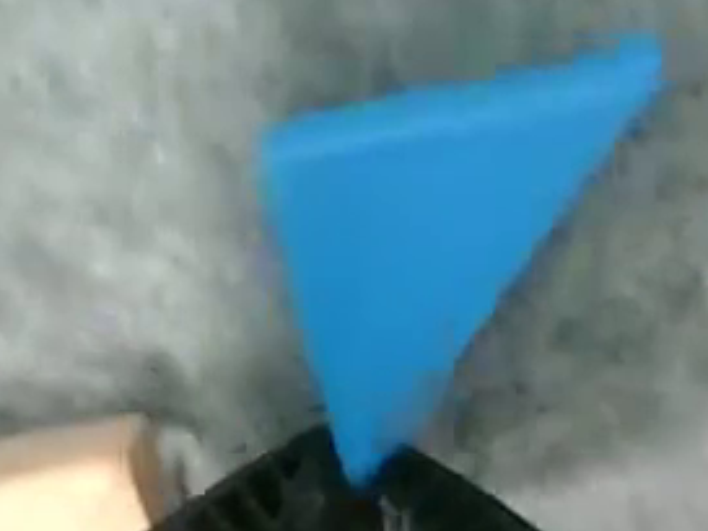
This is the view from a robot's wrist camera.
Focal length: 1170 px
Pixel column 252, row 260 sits 12 centimetres from the camera.
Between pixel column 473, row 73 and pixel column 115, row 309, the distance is 4 centimetres.
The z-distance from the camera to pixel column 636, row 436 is 12 centimetres.
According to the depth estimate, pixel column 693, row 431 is 12 centimetres from the camera.
